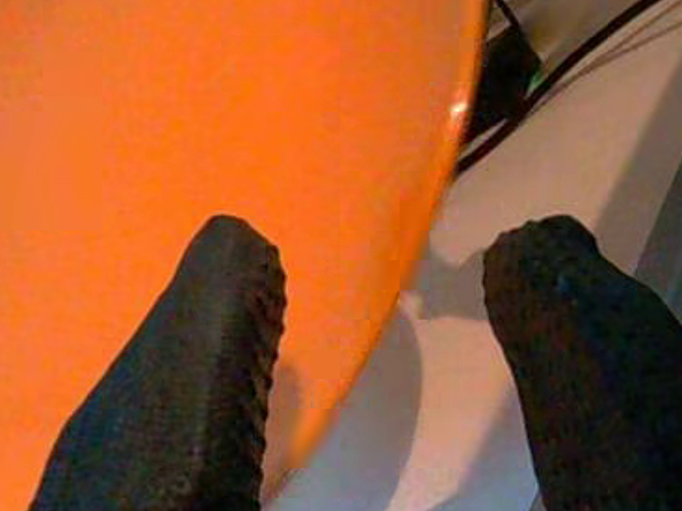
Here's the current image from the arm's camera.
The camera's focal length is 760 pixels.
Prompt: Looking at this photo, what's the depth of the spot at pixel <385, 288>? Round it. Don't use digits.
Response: Five inches

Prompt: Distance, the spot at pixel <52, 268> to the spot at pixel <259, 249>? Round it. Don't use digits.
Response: Five inches

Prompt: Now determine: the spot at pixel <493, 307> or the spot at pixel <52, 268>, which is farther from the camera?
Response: The spot at pixel <52, 268>

